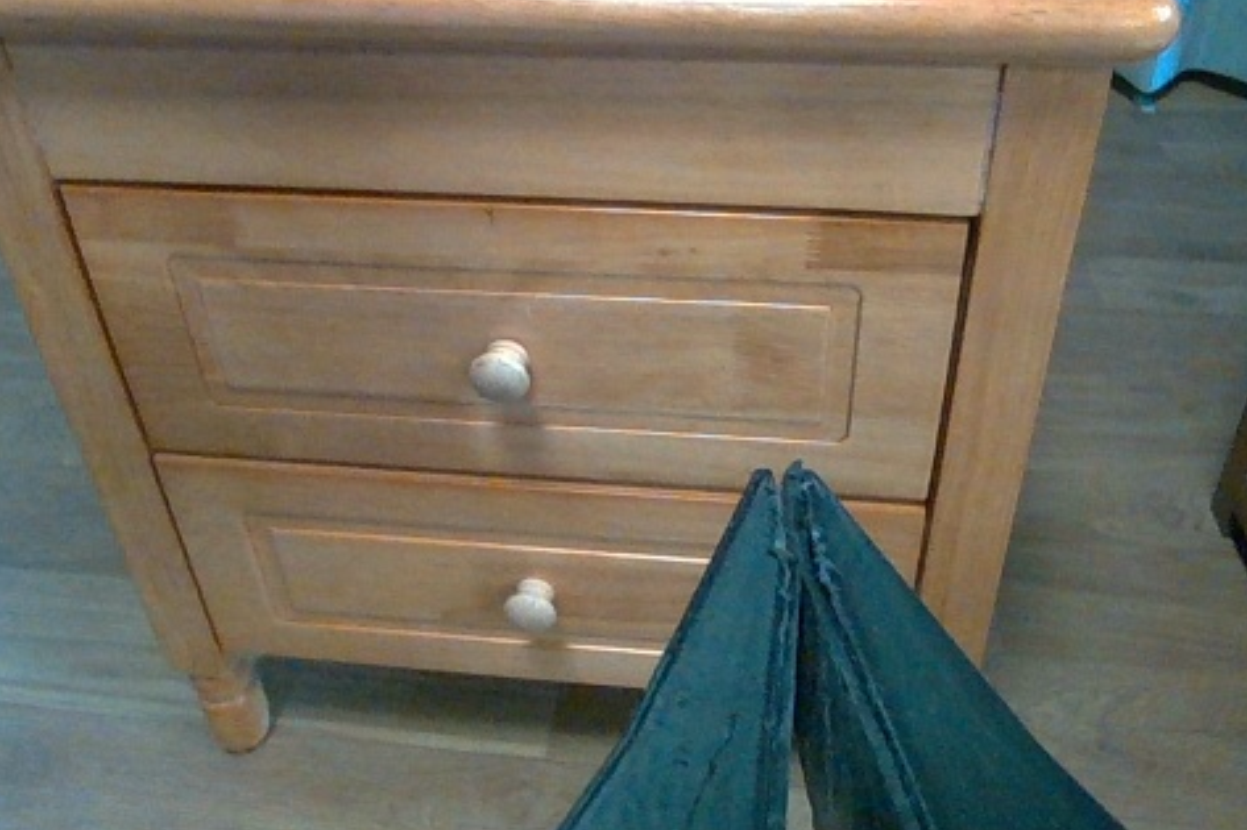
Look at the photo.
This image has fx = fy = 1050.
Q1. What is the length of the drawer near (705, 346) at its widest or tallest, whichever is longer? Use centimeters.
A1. 36.4

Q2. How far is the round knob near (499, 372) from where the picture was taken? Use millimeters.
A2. 430

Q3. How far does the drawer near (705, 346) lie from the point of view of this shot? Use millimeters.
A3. 434

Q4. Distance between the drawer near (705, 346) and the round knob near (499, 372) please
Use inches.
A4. 3.3

